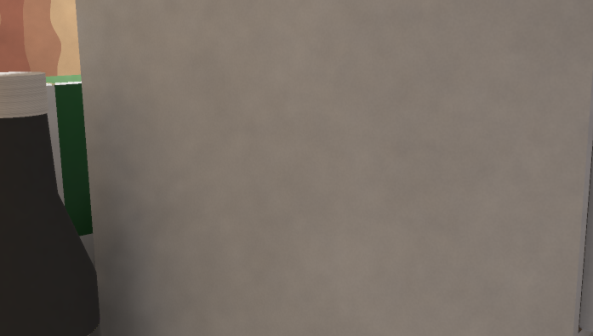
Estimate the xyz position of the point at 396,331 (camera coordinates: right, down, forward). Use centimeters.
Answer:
(3.6, 5.9, 25.7)

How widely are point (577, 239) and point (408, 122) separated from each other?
2.55 inches

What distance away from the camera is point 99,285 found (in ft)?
1.206

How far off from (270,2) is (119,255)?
156 millimetres

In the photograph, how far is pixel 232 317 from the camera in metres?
0.309

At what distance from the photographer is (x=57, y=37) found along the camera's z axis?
1.199 meters

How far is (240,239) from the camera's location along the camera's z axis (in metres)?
0.299

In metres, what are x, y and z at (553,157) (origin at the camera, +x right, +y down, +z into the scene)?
(0.076, -0.003, 0.212)

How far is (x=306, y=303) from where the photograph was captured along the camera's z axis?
282mm

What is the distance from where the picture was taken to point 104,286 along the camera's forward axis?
0.365 m

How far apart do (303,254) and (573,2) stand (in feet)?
0.441

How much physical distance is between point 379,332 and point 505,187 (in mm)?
75

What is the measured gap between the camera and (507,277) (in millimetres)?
227

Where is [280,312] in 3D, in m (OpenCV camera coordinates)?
(-0.007, 0.059, 0.291)

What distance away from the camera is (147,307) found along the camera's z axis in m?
0.346

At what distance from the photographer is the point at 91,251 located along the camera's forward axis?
39.5 centimetres
